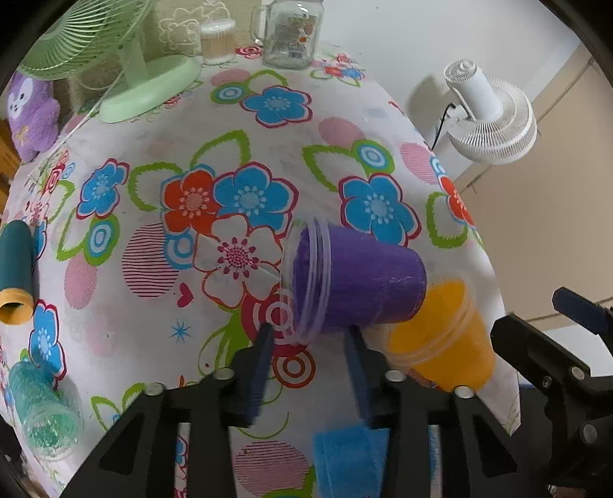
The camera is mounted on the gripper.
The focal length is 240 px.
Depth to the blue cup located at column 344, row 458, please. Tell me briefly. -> The blue cup located at column 344, row 458 sits about 9.2 cm away.
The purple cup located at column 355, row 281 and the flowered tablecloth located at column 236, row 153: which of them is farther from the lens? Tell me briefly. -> The flowered tablecloth, by depth.
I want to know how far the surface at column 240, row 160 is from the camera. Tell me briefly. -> Roughly 20.7 cm from the viewpoint.
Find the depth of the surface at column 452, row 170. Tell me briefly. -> The depth is 102.9 cm.
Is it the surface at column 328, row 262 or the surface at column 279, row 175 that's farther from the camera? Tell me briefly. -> The surface at column 279, row 175 sits farther back.
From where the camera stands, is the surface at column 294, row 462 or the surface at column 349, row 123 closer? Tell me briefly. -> The surface at column 294, row 462 is closest.
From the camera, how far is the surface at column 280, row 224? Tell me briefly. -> Approximately 18.8 cm.
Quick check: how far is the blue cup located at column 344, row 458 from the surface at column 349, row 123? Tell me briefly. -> approx 30.7 cm
